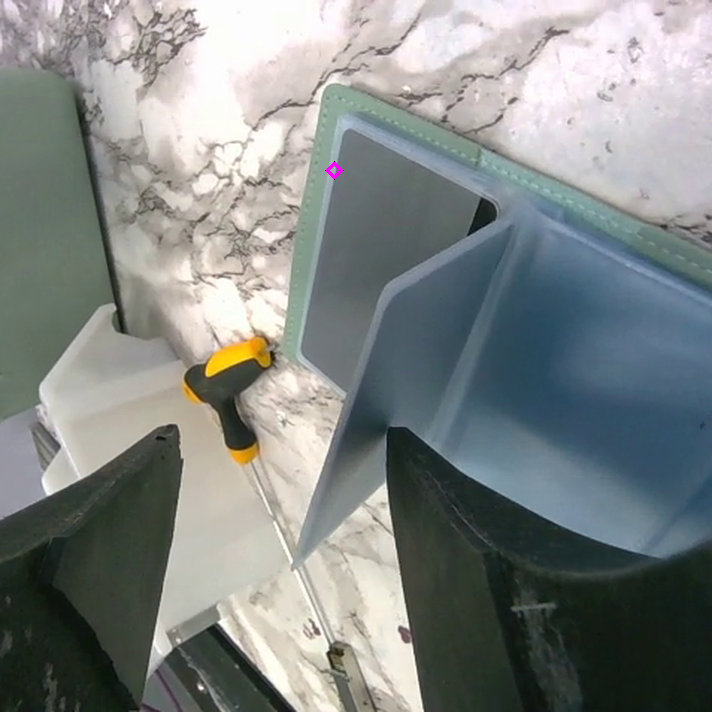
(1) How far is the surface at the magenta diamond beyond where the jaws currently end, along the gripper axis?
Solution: Roughly 7.8 cm.
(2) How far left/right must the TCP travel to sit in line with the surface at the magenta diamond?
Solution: 1.5 cm right, approximately.
